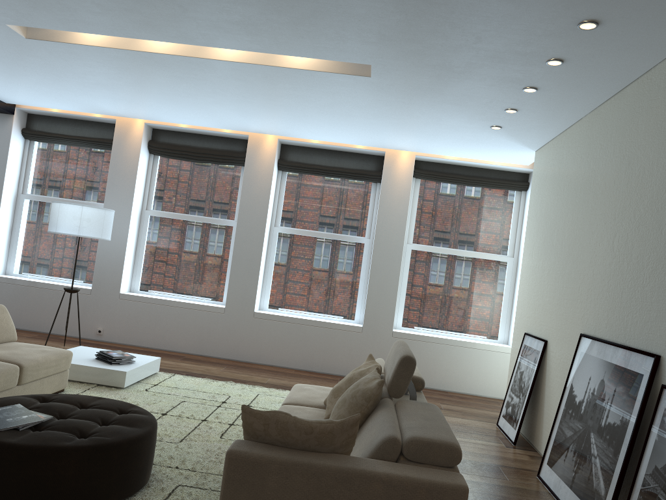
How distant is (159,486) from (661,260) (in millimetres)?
3211

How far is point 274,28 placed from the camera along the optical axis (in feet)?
13.3

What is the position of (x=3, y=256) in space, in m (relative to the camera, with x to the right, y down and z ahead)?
(-4.63, 0.10, 8.11)

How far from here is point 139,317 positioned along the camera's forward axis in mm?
7722

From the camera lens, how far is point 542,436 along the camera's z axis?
508 cm

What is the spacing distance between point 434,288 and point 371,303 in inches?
36.9

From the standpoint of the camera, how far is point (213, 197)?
8.11 meters

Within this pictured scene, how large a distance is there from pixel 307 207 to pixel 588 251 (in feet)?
13.9

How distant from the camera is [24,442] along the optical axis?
9.13 ft

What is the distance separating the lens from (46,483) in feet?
9.04

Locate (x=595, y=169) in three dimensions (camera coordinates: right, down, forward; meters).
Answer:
(2.12, -0.65, 4.66)

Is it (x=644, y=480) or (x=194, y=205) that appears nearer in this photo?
(x=644, y=480)

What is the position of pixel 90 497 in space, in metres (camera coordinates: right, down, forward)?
(-1.21, 1.23, 2.86)

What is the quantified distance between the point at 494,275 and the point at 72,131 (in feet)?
20.4

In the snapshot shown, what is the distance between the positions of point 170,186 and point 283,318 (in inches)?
98.1

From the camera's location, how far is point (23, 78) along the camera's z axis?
6332 millimetres

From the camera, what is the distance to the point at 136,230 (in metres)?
8.02

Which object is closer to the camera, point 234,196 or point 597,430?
point 597,430

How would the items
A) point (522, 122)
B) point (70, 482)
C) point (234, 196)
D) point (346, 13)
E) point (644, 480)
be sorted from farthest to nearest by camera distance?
1. point (234, 196)
2. point (522, 122)
3. point (346, 13)
4. point (644, 480)
5. point (70, 482)

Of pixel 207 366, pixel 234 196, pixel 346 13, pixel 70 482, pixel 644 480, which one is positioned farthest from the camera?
pixel 234 196

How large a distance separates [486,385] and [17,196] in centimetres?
698

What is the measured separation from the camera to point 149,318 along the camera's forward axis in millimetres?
7714

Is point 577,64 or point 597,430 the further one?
point 577,64
